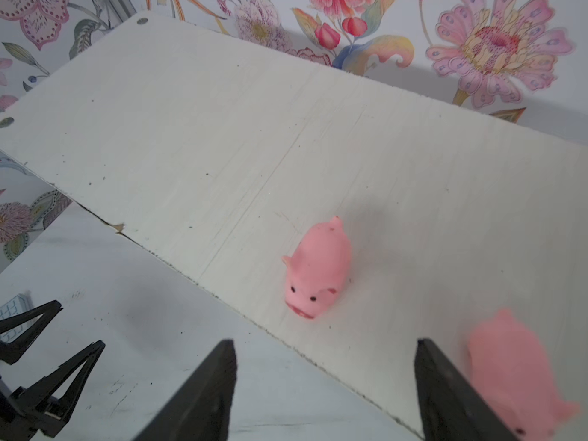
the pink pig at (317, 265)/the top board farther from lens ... the top board
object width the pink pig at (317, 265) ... 3.1 centimetres
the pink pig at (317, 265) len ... 4.4 centimetres
